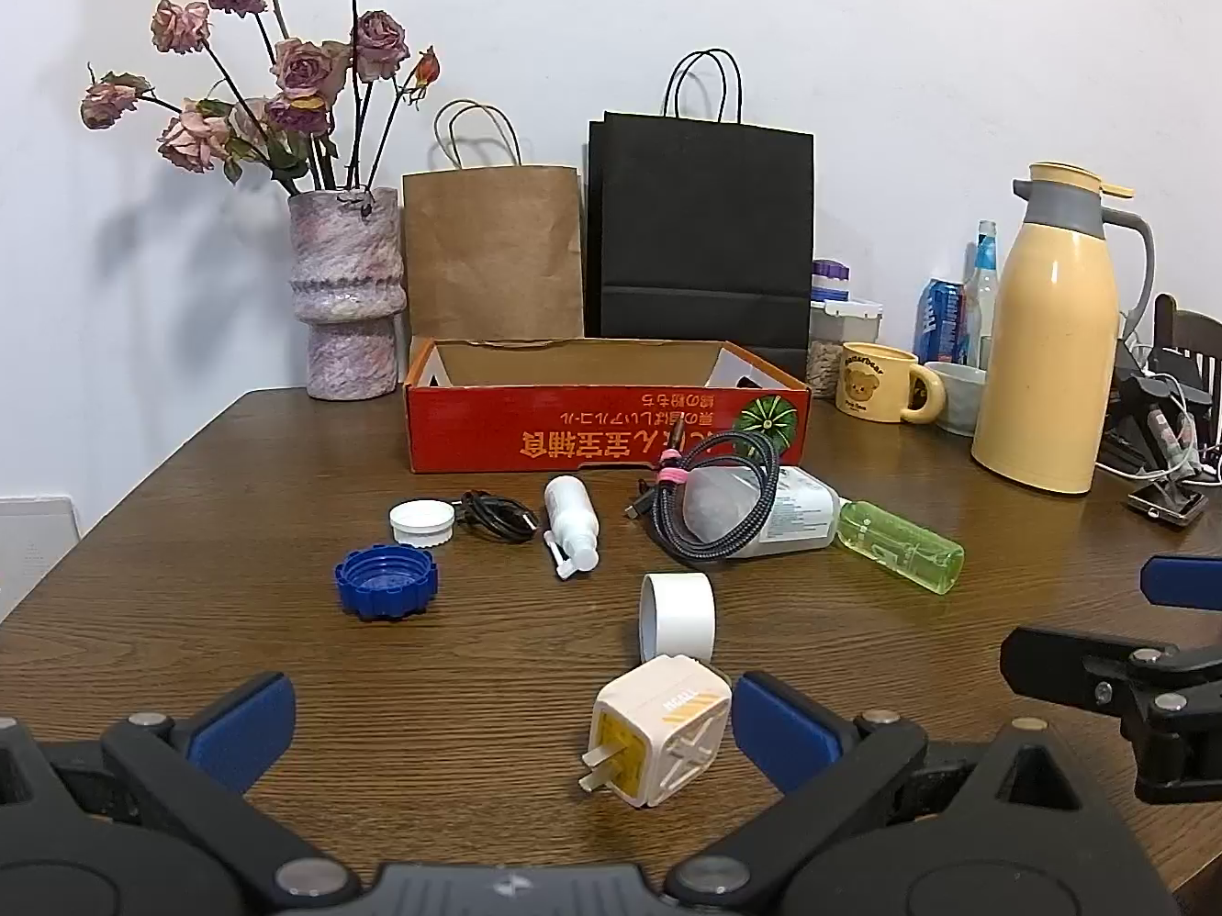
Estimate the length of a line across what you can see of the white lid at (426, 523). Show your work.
Actual span ≈ 4.0 cm
Endpoints: (390, 523), (454, 523)
Apparent span = 454 - 390 = 64 px
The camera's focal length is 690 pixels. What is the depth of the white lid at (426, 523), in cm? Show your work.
Distance from the camera = focal length × actual span / apparent span = 690 × 4.0 / 64 = 43.1 cm
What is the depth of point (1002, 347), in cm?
52.7
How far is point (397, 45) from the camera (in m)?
0.549
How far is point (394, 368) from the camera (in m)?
0.795
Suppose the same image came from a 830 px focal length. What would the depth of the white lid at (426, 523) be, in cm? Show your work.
Distance from the camera = focal length × actual span / apparent span = 830 × 4.0 / 64 = 51.9 cm
